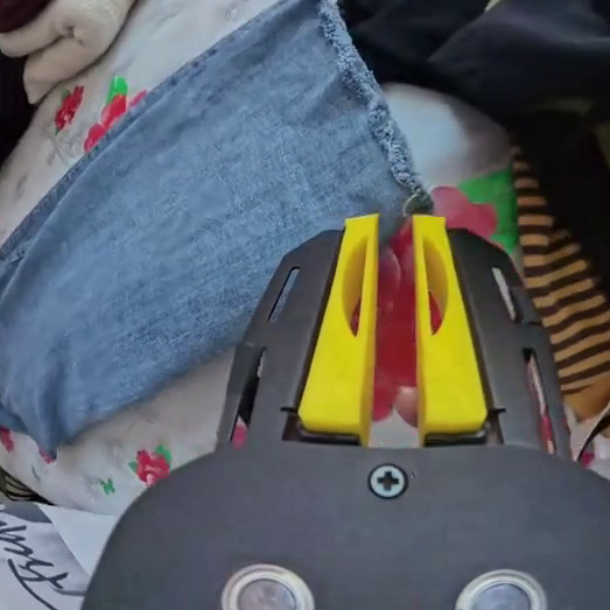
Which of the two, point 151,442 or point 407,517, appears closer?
point 407,517

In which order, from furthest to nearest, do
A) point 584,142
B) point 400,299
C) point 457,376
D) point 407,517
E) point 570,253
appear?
point 400,299, point 570,253, point 584,142, point 457,376, point 407,517

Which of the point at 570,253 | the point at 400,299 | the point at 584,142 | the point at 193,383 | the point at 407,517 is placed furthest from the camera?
the point at 193,383

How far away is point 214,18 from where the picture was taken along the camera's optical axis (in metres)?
0.297

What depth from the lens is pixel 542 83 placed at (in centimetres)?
11.8

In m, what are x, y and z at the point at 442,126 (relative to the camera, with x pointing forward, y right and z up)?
(0.219, 0.108, 0.141)

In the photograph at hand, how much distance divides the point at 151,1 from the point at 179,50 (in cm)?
17.2

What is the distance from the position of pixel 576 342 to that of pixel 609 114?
15.0cm

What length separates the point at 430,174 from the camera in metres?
0.228

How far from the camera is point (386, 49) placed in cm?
20.8

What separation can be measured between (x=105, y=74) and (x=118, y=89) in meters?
0.064

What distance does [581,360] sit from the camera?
0.569ft

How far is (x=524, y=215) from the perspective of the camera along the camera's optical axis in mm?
191

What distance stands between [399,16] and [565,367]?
30.9 centimetres

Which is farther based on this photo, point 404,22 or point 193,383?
point 193,383

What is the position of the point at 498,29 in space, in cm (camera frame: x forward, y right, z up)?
(12.3, 10.9, 15.9)

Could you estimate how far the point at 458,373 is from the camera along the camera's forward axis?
0.067 m

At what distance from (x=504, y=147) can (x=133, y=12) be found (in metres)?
0.580

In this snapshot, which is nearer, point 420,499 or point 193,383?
point 420,499

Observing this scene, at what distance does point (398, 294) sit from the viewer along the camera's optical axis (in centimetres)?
24.4

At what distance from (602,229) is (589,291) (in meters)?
0.043

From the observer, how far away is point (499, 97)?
0.460 ft

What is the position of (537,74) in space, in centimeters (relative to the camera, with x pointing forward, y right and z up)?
(11.7, 12.4, 12.2)
